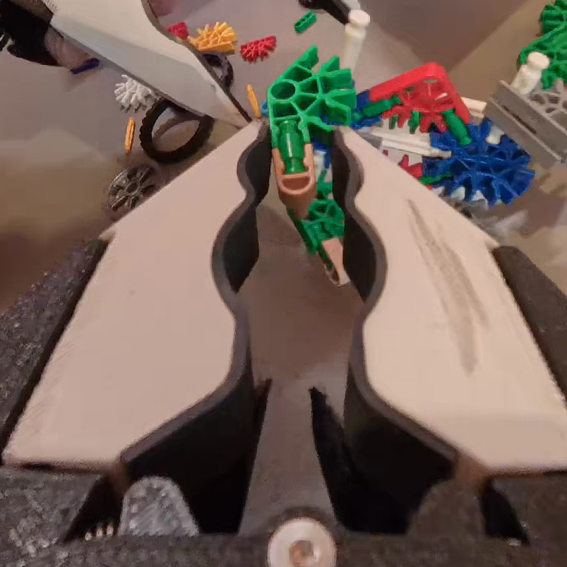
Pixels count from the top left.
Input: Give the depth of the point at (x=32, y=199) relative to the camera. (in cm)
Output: The point at (x=32, y=199) sits 34.6 cm from the camera.
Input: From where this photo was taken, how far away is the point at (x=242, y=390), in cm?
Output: The point at (x=242, y=390) has a depth from the camera of 7.5 cm.
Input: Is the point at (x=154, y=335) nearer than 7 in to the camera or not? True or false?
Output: true
